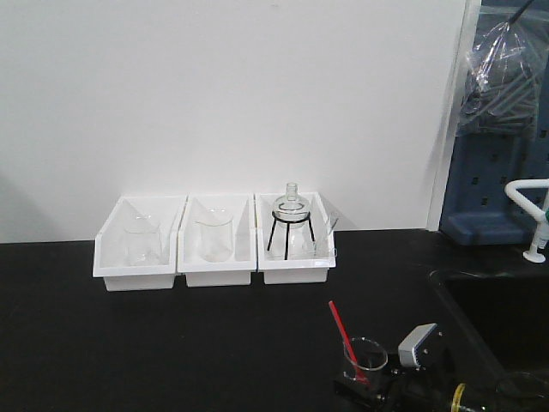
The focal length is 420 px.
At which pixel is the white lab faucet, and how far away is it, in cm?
(533, 255), 94.5 cm
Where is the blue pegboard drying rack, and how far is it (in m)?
(479, 210), 1.060 m
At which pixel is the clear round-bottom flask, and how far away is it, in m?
(292, 211), 0.895 m
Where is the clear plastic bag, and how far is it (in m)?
(502, 90), 0.877 m
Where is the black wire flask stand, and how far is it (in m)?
(286, 233), 1.037 m
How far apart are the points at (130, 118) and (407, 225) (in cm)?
71.5
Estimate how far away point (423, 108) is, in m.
0.965
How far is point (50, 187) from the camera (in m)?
0.977
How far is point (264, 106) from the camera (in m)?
0.938
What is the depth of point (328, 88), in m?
0.930
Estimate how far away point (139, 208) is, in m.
0.998
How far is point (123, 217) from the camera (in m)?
0.965
